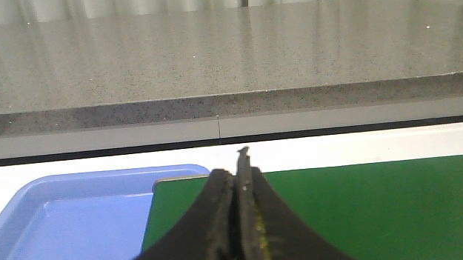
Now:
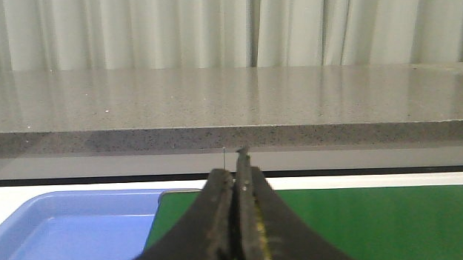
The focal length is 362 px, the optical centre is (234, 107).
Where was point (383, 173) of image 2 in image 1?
[381, 129]
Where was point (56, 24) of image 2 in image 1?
out of view
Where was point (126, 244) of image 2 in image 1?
[125, 230]
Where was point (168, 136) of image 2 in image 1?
[158, 108]
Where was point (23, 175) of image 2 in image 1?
[13, 155]
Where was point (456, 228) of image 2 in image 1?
[457, 212]
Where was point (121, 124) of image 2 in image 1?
[108, 97]
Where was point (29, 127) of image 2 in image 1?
[10, 106]
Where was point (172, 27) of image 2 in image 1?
out of view
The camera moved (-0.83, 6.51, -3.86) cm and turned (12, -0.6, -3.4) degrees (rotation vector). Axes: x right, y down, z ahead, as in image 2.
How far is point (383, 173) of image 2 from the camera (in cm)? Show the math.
In image 1: (381, 129)
Lens distortion: small
Without the rotation = (381, 129) rotated by (-12, 0.6, 3.4) degrees = (387, 217)
Disparity in y = 217 - 173 = 44 px
Pixels from centre = 217 - 107 = 110 px
Depth = (focal length · move down - pixels from centre · move ahead) / disparity = (362 · 6.51 - 110 · (-3.86)) / 44 = (2356.62 - (-424.6)) / 44 = 2781.22 / 44 = 63.2 cm
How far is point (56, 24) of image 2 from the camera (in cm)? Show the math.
In image 1: out of view, so can't triangulate
Depth by eye ≈ 113.9 cm
